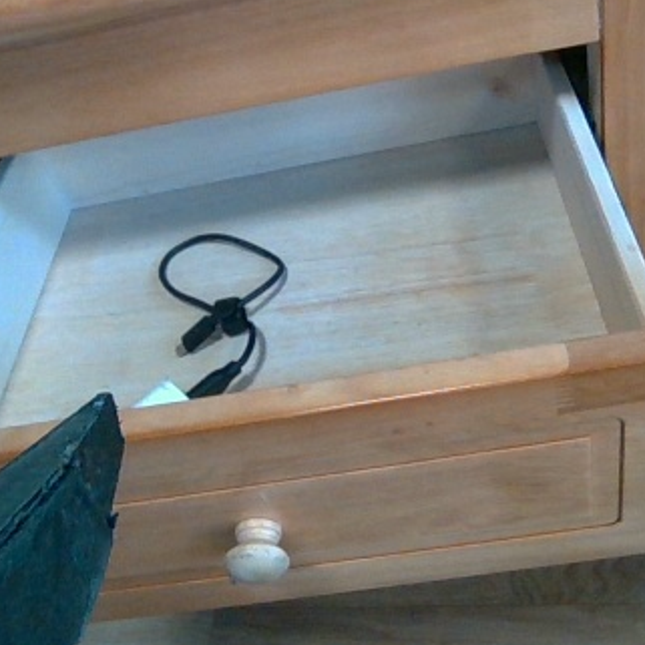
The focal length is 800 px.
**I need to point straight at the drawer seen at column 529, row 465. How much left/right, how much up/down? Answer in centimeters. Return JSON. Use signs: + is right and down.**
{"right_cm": 5.2, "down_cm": 15.6}

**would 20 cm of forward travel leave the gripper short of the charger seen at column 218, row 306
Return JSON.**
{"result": true}

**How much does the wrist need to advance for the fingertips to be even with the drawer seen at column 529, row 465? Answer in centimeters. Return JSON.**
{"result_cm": 14.1}

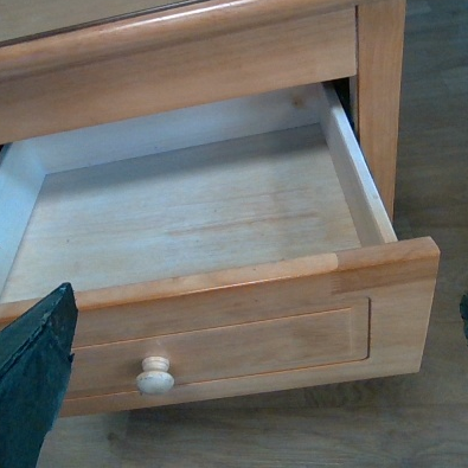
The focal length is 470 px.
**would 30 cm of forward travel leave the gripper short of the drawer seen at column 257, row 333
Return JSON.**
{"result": false}

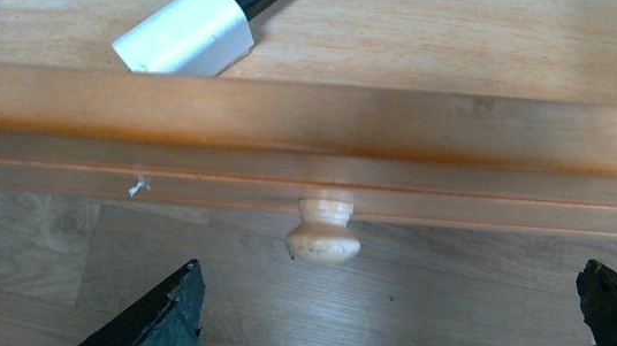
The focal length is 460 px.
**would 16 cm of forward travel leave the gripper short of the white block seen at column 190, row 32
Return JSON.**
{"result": false}

